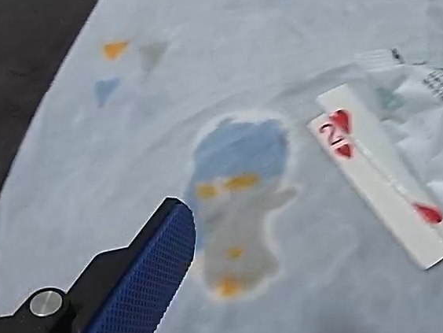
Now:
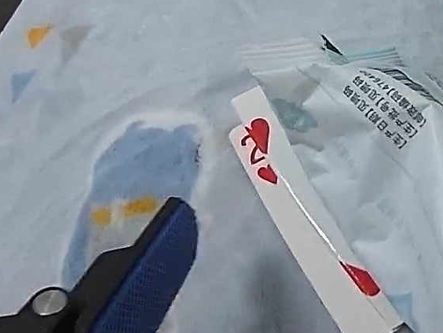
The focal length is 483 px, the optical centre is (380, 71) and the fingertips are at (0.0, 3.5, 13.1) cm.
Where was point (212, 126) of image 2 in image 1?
[293, 120]
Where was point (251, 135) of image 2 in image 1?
[332, 123]
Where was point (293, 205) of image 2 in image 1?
[370, 169]
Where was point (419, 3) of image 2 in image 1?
[439, 28]
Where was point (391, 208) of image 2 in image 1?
out of view
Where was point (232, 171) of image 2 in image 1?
[315, 151]
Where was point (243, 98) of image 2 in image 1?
[328, 94]
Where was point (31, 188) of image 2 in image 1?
[132, 174]
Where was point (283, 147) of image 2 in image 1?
[368, 126]
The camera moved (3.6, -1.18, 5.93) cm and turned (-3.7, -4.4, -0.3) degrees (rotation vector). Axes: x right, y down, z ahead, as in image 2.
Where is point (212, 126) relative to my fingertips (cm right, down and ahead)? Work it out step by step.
Same point in image 1: (293, 120)
Lens distortion: small
With the camera's turn undone = (293, 120) rotated by (3.7, 4.4, 0.3) degrees = (331, 88)
Parallax in x = 331 - 212 = 119 px
Pixels from centre = 331 - 380 = -49 px
Depth = (focal length * move right - pixels from centre * move ahead) / parallax = (483 * 3.6 - (-49) * 5.93) / 119 = (1738.8 - (-290.57)) / 119 = 2029.37 / 119 = 17.1 cm
Right of the camera: about -6.2 cm
Down from the camera: about 2.0 cm
From the fingertips = (right, down, depth) - fingertips = (-6.2, 2.0, 17.1) - (0.0, 3.5, 13.1) = (-6.2, -1.5, 4.0) cm
Is that point where the fingertips would close? no
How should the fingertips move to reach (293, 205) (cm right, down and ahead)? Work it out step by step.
Same point in image 1: (370, 169)
Lens distortion: small
With the camera's turn undone = (370, 169) rotated by (3.7, 4.4, 0.3) degrees = (407, 137)
Parallax in x = 407 - 293 = 114 px
Pixels from centre = 407 - 380 = 27 px
Depth = (focal length * move right - pixels from centre * move ahead) / parallax = (483 * 3.6 - 27 * 5.93) / 114 = (1738.8 - 160.11) / 114 = 1578.69 / 114 = 13.8 cm
Right of the camera: about -2.6 cm
Down from the camera: about 4.0 cm
From the fingertips = (right, down, depth) - fingertips = (-2.6, 4.0, 13.8) - (0.0, 3.5, 13.1) = (-2.6, 0.5, 0.7) cm
Is that point where the fingertips would close? maybe
